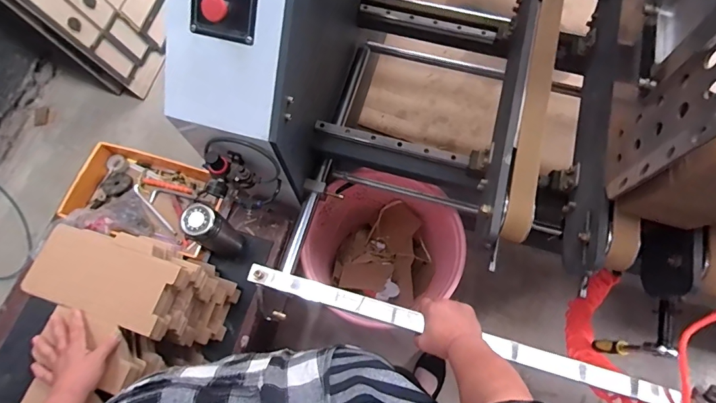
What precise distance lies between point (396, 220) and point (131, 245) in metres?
0.79

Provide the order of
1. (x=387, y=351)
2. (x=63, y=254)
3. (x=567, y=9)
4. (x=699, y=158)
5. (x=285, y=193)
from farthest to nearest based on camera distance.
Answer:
(x=567, y=9), (x=387, y=351), (x=285, y=193), (x=63, y=254), (x=699, y=158)

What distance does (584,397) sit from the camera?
1.21 m

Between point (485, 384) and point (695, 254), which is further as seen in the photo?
point (695, 254)

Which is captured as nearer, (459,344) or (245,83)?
(459,344)

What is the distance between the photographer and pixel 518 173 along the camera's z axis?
70.5 cm

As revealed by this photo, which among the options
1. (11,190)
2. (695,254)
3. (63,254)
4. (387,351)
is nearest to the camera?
(695,254)

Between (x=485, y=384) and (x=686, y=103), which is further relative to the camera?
(x=686, y=103)

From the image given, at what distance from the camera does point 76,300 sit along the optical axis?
0.67m

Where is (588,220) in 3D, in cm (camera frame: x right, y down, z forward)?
(40.8, 3.4, 71.8)

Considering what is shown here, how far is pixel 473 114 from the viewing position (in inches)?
63.83

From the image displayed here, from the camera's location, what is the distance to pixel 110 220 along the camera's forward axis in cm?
101.3

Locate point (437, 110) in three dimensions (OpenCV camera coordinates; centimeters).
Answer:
(32.0, -36.5, 163.8)

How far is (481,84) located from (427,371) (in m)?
1.17

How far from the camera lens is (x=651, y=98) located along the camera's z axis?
60.4 cm

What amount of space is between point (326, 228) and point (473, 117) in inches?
31.11

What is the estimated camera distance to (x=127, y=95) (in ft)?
6.71

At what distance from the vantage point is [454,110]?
163.5 cm

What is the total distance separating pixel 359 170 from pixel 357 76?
0.26m

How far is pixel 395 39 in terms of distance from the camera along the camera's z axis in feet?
5.58

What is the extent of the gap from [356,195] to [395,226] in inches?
7.11

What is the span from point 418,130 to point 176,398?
1446 mm

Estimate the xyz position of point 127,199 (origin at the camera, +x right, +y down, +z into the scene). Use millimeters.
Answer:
(-607, -6, 1071)
